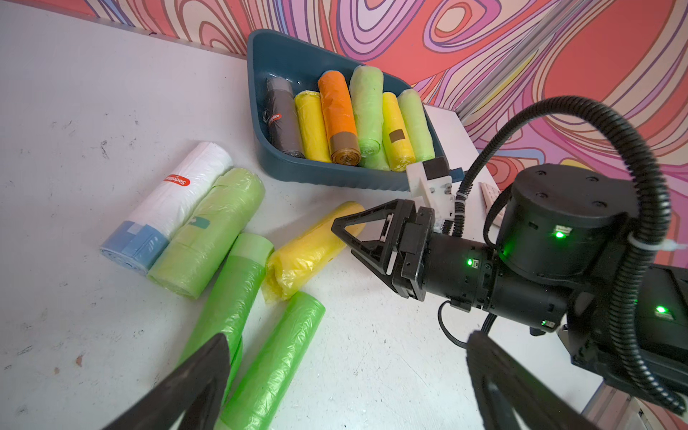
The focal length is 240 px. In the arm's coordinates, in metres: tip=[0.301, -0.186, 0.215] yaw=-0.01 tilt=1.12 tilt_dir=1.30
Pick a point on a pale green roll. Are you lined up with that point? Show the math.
Pale green roll: at (212, 230)
Where the gripper would land if lowered straight down: (259, 366)
Offset right in the picture ≈ -0.069 m
Offset up in the picture ≈ 0.105 m
Picture right, in the arm's axes = (cos(yaw), sin(yaw)) = (cos(-0.01), sin(-0.01)) = (1.000, -0.010)
Picture up, in the arm's axes = (-sin(yaw), cos(yaw)) = (0.010, 1.000)
Move = offset right · picture right + offset up · picture up = -0.069 · (1.000, -0.010) + 0.105 · (0.010, 1.000) = (-0.068, 0.106) m
Target = tip + move = (0.301, -0.186) + (-0.068, 0.106) = (0.233, -0.080) m
Length of the move = √((-0.068)² + 0.106²) = 0.126 m
Lined up (within 0.02 m)? 0.126 ≥ 0.02, so no
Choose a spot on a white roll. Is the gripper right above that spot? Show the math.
White roll: at (178, 194)
Where the gripper would land if lowered straight down: (259, 366)
Offset right in the picture ≈ -0.109 m
Offset up in the picture ≈ 0.139 m
Picture right, in the arm's axes = (cos(yaw), sin(yaw)) = (cos(-0.01), sin(-0.01)) = (1.000, -0.010)
Picture up, in the arm's axes = (-sin(yaw), cos(yaw)) = (0.010, 1.000)
Move = offset right · picture right + offset up · picture up = -0.109 · (1.000, -0.010) + 0.139 · (0.010, 1.000) = (-0.108, 0.140) m
Target = tip + move = (0.301, -0.186) + (-0.108, 0.140) = (0.193, -0.046) m
Length of the move = √((-0.108)² + 0.140²) = 0.177 m
Lined up (within 0.02 m)? 0.177 ≥ 0.02, so no
